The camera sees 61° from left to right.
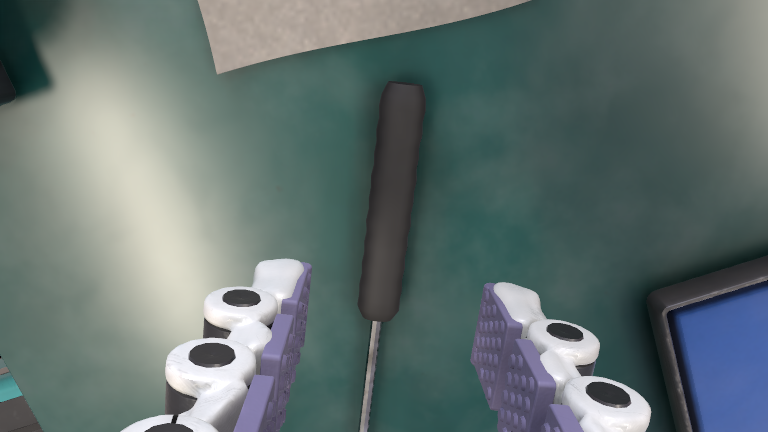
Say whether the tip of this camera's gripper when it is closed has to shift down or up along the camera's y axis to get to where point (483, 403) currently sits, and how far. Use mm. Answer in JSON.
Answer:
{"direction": "down", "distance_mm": 45}

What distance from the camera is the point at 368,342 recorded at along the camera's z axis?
0.797 ft

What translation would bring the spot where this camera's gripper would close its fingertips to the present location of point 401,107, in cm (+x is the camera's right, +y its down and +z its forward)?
(0.3, -6.5, 6.5)

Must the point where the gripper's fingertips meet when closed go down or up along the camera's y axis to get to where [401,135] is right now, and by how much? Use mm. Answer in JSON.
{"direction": "up", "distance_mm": 57}

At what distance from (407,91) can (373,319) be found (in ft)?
0.27

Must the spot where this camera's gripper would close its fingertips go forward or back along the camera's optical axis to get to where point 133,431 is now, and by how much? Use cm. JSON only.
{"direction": "back", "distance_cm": 5.8}

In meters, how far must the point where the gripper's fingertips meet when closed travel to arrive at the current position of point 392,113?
0.09

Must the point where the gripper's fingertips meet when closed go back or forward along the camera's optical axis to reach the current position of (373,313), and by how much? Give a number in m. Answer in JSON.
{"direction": "forward", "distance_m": 0.086}

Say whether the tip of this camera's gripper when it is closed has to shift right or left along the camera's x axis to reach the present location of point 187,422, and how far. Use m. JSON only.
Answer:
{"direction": "left", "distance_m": 0.031}

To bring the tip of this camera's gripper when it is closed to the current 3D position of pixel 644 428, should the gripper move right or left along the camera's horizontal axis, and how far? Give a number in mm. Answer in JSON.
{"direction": "right", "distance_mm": 41}

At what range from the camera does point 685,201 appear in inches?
9.38

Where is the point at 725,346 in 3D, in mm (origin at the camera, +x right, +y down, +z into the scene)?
(126, 48, 240)

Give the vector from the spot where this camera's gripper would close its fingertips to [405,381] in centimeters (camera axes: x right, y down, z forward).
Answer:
(0.6, 3.5, 10.9)

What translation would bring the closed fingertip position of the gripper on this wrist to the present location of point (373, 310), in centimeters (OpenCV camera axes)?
(-0.7, 0.4, 8.5)

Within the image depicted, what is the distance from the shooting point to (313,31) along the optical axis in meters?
0.22

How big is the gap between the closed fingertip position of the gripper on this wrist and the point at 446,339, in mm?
108

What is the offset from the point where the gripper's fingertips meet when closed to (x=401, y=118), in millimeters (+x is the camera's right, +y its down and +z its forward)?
(3, -62, 66)

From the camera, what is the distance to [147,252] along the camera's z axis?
0.24m
